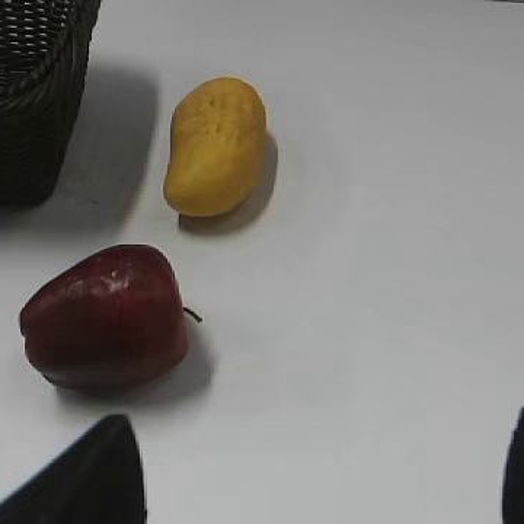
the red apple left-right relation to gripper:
Left
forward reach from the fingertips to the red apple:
21.2 centimeters
